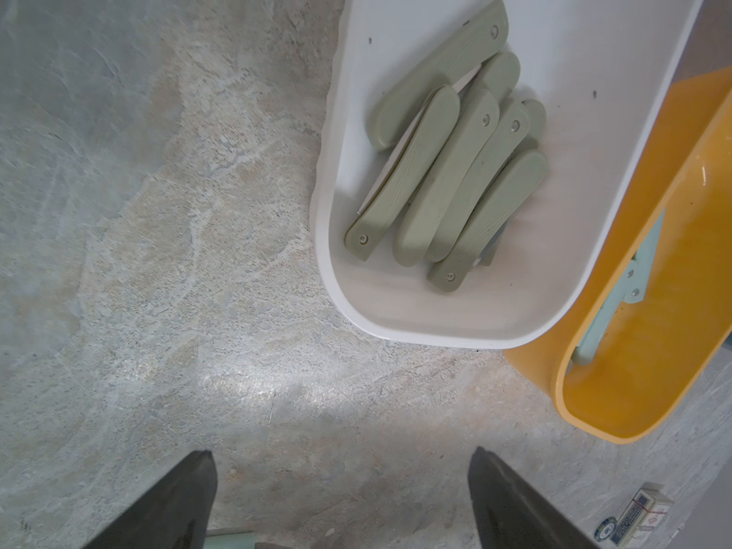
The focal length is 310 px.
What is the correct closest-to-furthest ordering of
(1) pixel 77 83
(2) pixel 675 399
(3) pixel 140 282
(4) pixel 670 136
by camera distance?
(1) pixel 77 83
(3) pixel 140 282
(4) pixel 670 136
(2) pixel 675 399

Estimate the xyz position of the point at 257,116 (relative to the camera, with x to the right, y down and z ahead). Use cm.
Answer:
(-5.6, -7.5, 15.7)

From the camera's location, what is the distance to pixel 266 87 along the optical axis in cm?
15.5

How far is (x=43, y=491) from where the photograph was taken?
162 millimetres

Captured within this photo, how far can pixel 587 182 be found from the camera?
0.612 ft

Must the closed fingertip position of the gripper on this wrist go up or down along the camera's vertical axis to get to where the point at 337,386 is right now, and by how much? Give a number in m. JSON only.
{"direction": "down", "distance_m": 0.023}

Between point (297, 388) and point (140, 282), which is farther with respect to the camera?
point (297, 388)

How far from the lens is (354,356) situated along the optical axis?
21.8 cm

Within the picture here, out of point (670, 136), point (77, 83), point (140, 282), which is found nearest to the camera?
point (77, 83)

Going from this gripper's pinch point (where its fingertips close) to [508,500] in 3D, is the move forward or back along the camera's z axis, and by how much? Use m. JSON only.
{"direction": "back", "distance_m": 0.021}

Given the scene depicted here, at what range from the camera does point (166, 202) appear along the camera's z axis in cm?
15.1

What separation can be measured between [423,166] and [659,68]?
0.118m

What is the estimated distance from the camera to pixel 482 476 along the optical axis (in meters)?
0.084

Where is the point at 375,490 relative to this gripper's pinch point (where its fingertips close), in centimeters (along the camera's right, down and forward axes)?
(1.4, 12.3, 17.0)

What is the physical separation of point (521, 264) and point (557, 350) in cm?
5.5

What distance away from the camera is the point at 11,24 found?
0.382ft

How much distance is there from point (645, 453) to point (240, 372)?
0.542m

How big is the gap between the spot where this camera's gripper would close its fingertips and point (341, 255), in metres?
0.119

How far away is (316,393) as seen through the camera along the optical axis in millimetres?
215

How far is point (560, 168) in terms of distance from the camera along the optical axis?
7.92 inches

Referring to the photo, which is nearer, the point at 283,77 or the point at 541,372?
the point at 283,77

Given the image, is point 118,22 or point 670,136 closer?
point 118,22

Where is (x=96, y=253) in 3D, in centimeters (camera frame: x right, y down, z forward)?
(-13.5, -1.0, 14.5)

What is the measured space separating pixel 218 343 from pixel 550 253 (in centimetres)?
20.9

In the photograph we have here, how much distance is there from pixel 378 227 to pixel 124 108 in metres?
0.137

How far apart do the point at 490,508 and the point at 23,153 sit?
21.6 centimetres

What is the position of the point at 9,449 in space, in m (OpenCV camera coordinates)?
(-0.196, 0.089, 0.151)
